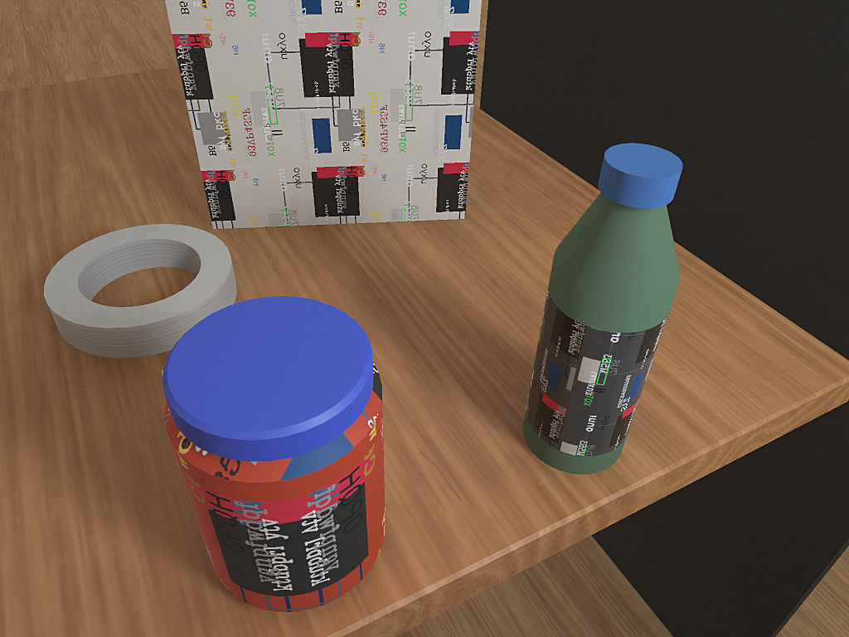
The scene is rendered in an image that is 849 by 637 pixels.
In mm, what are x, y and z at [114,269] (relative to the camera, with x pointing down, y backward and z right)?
(-34, -456, -215)

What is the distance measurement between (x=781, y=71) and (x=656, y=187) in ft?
1.458

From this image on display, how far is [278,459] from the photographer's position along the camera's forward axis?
22.0 cm

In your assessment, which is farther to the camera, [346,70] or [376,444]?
[346,70]

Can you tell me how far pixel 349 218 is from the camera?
0.519 metres

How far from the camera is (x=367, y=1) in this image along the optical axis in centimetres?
41.9

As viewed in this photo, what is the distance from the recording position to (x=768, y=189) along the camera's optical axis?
24.85 inches

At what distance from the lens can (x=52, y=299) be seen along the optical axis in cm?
40.2

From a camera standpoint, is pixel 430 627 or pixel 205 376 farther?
pixel 430 627

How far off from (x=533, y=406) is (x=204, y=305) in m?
0.212

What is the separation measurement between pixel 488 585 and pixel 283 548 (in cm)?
12.0

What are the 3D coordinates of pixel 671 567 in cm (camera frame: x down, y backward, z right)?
(35.8, -94.3, 35.4)

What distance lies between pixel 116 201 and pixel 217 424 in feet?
1.312

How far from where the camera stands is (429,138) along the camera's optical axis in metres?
0.484

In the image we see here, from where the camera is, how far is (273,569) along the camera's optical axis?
25.4 cm

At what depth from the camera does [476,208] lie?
54.6cm

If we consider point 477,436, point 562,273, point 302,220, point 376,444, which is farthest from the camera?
point 302,220
